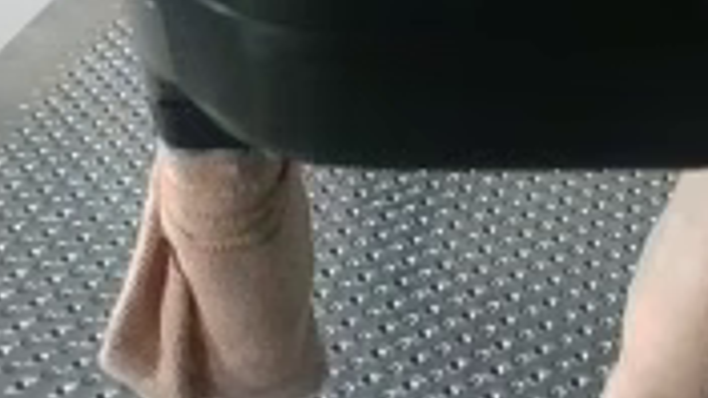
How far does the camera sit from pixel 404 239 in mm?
690

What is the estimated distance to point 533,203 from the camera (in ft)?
2.37

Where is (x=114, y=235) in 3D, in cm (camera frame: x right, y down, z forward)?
(-13.6, 2.1, 70.0)

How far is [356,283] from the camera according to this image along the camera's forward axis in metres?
0.66

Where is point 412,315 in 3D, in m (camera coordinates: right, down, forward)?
(0.031, 0.061, 0.637)

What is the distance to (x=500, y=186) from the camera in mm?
735

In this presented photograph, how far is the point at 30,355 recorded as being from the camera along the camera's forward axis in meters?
0.61

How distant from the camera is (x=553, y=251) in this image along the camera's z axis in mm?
681

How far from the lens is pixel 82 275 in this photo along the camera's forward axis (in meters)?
0.67

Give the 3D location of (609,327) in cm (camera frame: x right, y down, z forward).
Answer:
(13.2, 6.7, 62.6)

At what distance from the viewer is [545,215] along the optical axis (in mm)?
711

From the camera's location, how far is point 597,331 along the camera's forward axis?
2.044 ft
